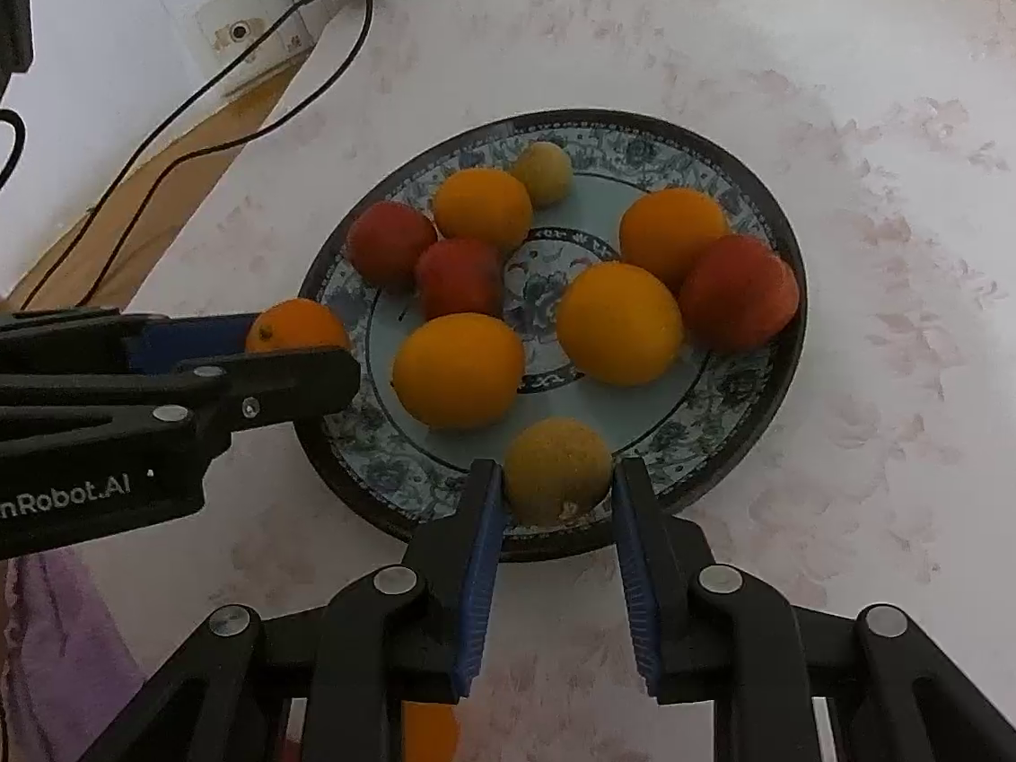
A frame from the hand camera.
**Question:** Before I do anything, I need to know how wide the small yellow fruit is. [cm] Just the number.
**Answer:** 2.3

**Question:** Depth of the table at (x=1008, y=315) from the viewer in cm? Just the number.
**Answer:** 15.1

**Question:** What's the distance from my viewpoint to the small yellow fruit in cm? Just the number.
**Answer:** 10.8

